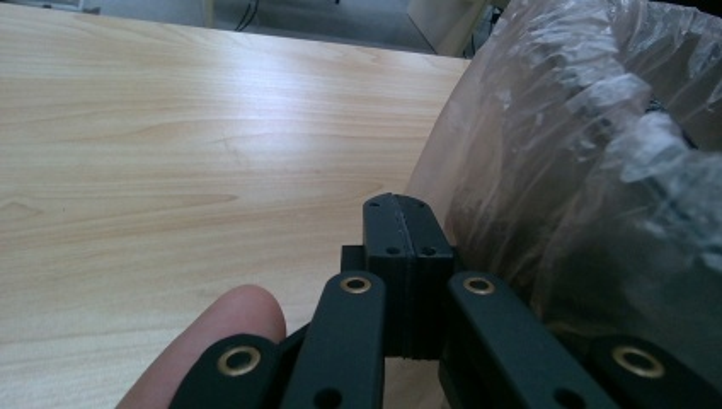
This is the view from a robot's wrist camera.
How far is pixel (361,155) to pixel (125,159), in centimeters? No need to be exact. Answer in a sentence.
The segment joining pixel (361,155) and pixel (125,159) has a length of 15 centimeters.
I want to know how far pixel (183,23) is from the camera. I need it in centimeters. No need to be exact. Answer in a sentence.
The camera sees pixel (183,23) at a depth of 144 centimeters.
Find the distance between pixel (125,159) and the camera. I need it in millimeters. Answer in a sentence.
Measured from the camera, pixel (125,159) is 210 millimeters away.
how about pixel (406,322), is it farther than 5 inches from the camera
nope
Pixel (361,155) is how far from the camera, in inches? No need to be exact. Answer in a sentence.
Seen from the camera, pixel (361,155) lies at a depth of 11 inches.
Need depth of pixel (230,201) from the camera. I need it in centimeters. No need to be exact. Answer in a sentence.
Pixel (230,201) has a depth from the camera of 21 centimeters.
